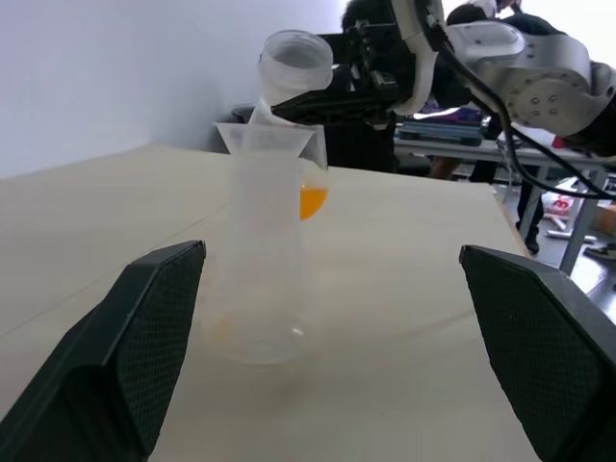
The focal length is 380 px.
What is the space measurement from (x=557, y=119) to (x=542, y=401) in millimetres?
289

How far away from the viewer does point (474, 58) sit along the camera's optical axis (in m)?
0.259

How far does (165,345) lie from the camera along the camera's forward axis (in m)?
0.073

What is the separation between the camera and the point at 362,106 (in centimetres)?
23.9

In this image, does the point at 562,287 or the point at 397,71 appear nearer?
the point at 562,287

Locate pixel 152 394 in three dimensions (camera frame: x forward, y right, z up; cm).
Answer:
(6.8, -2.8, -2.9)

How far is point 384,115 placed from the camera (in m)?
0.249

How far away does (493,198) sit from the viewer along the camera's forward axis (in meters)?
0.689

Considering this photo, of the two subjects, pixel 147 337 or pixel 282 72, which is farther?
pixel 282 72

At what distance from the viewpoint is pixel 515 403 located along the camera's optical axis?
0.075 meters

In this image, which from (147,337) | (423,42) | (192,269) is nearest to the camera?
(147,337)

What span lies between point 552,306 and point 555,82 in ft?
0.882

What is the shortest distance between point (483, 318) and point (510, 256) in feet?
0.052

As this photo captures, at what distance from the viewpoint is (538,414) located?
0.068 m

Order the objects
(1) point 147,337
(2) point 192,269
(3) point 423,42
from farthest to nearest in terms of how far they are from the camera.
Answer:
(3) point 423,42, (2) point 192,269, (1) point 147,337

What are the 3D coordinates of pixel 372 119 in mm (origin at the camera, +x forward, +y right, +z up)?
(250, 42, 75)

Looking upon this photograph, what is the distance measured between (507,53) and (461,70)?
52 millimetres

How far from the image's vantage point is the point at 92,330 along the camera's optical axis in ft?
0.197

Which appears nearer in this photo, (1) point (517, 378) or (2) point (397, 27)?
(1) point (517, 378)

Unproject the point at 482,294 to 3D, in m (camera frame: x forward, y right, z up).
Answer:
(0.090, 0.042, -0.015)

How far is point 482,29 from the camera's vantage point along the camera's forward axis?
0.270 metres
